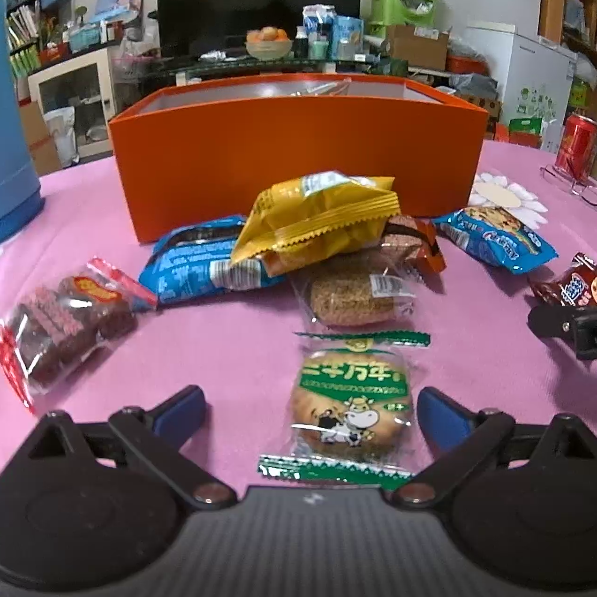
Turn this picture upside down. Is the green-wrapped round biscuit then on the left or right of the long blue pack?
left
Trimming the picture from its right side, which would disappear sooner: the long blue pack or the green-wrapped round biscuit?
the green-wrapped round biscuit
